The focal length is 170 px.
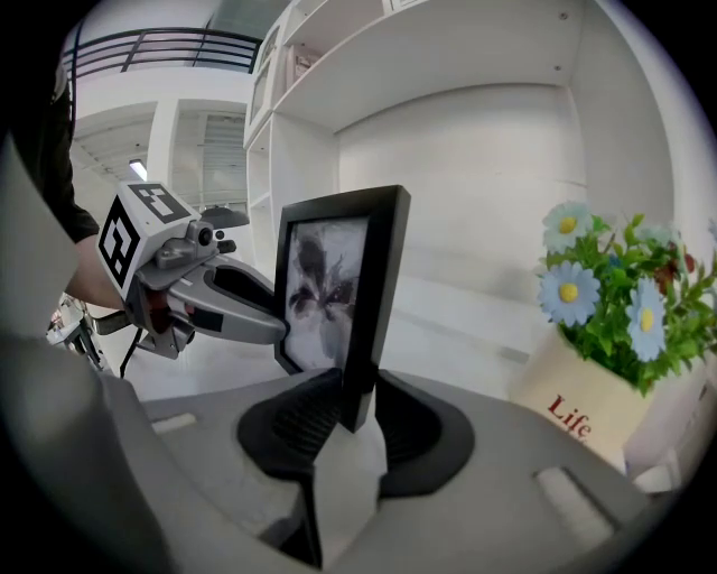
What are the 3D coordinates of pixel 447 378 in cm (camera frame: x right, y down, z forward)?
(9.1, 9.5, 15.0)

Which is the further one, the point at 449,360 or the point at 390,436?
the point at 449,360

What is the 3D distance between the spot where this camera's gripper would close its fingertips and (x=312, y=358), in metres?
0.04

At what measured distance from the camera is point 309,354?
13.3 centimetres

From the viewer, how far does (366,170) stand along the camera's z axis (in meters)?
0.49

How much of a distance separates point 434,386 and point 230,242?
3.872 feet

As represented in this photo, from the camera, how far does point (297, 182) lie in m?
0.46

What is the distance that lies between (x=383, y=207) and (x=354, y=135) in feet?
2.02

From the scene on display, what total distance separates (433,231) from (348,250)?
37.6 cm

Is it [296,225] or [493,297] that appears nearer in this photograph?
[296,225]

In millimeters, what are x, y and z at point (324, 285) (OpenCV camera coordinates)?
(-24, 0, 115)

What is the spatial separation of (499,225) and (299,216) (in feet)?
1.31

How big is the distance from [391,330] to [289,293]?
0.515ft

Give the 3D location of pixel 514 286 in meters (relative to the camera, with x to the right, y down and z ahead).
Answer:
(0.332, 0.001, 0.286)

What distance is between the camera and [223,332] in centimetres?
10.9

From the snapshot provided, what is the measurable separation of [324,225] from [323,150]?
1.919 feet

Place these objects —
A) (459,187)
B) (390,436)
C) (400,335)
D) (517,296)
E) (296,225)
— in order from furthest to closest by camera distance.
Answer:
(459,187), (517,296), (400,335), (296,225), (390,436)

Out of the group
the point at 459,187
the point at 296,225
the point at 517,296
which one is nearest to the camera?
the point at 296,225

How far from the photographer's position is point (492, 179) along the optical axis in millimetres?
277

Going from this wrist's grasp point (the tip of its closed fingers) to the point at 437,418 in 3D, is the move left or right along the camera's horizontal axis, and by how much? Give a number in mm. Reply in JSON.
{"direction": "right", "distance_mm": 37}

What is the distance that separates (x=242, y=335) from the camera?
0.12m

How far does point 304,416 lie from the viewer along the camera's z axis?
0.07 m

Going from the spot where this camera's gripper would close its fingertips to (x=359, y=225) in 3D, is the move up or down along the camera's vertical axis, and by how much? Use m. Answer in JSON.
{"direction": "up", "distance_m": 0.089}

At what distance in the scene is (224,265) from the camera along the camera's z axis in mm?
150

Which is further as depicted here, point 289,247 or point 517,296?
point 517,296

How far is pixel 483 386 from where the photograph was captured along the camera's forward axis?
133 mm

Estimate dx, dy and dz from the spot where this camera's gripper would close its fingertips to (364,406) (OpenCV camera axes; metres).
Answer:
(0.011, 0.034, 0.001)
